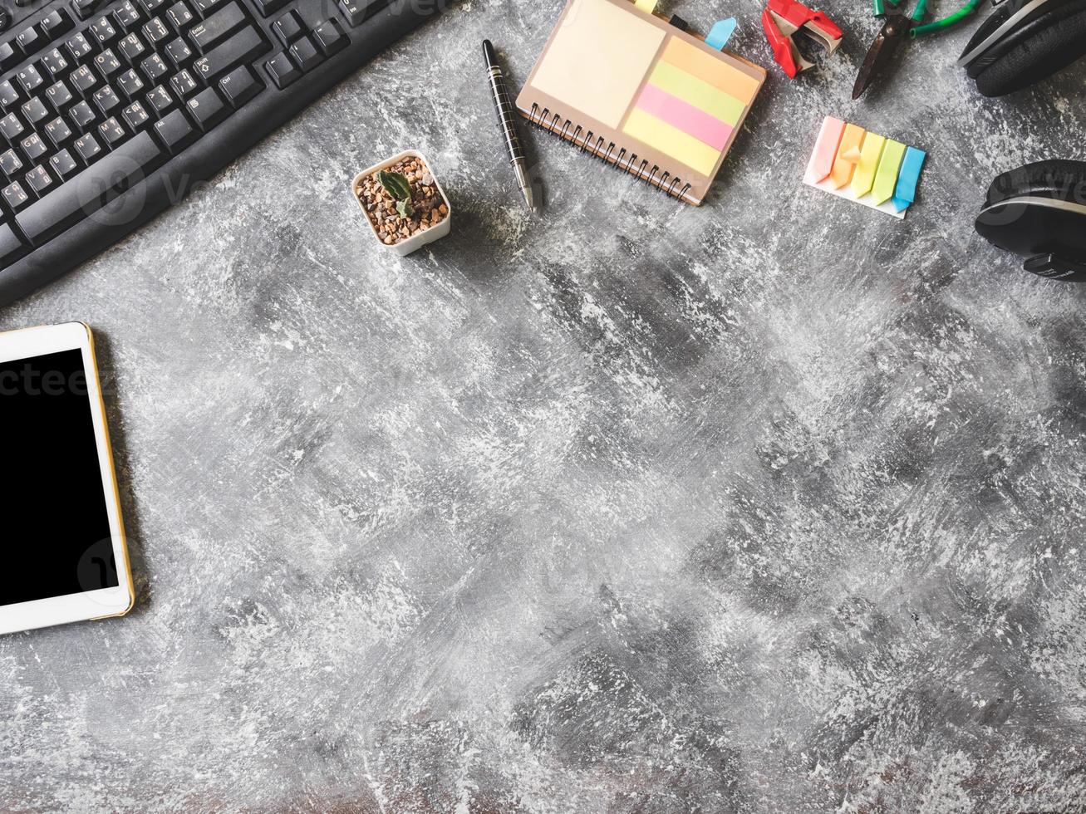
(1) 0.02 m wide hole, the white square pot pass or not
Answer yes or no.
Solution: No.
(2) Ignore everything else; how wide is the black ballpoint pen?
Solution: 0.012 m.
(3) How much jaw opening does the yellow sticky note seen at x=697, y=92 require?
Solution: 0.019 m.
